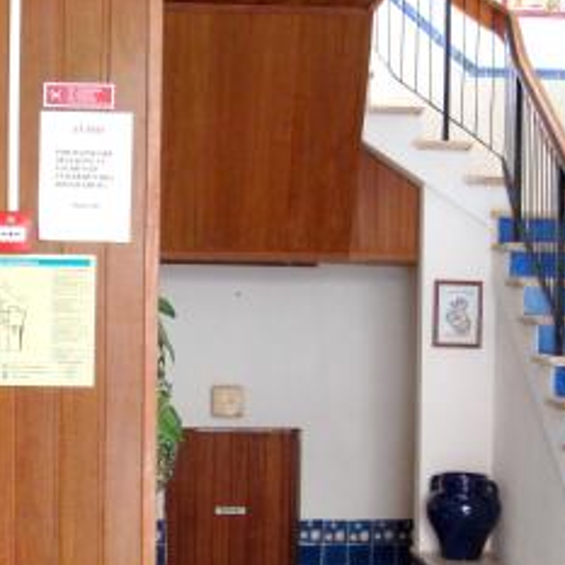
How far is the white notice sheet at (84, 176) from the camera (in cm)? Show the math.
Edge pixels: (84, 110), (84, 242)
True size ≈ 29.4 cm
Apparent size = 242 - 110 = 132 px
Focal length ≈ 1260 px
Depth = focal length * true size / apparent size = 1260 * 29.4 / 132 = 280.6 cm
